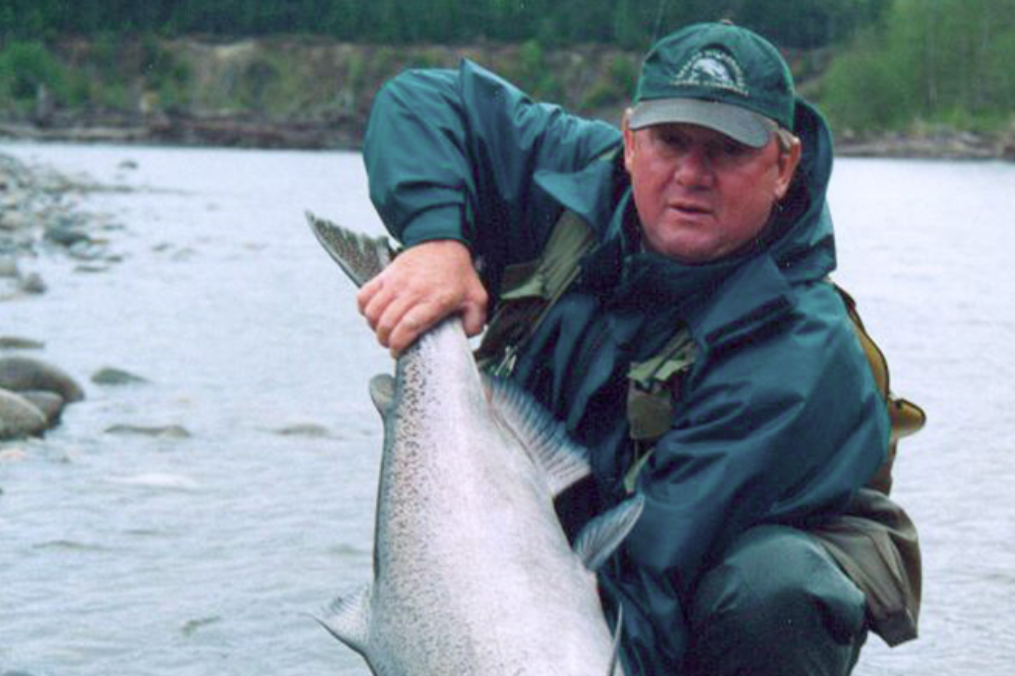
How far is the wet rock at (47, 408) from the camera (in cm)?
889.1
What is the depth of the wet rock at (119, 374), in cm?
1035.9
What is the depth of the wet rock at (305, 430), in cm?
921.9
